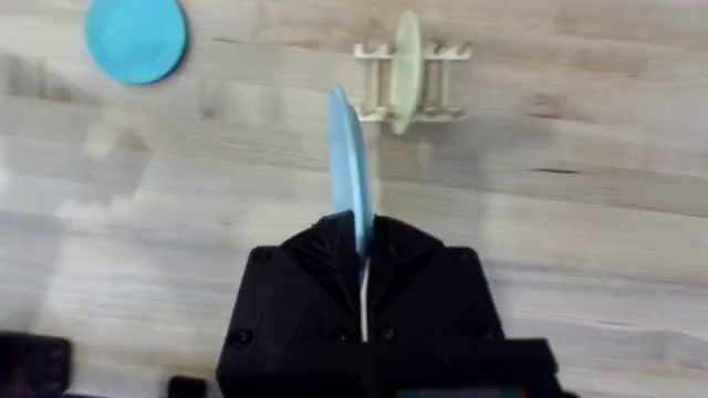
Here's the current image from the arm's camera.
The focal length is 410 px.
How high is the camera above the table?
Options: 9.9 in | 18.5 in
18.5 in
